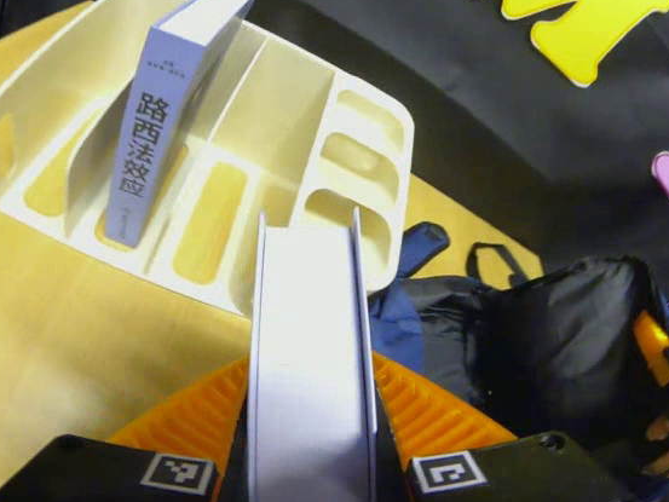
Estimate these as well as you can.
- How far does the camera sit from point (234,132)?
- 0.425 m
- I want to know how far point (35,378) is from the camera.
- 0.227 m
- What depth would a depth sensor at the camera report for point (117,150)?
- 0.228 m
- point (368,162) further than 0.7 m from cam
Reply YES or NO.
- NO
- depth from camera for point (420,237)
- 0.578 m
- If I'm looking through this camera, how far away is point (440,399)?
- 0.112 m
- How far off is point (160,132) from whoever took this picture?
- 0.215 m
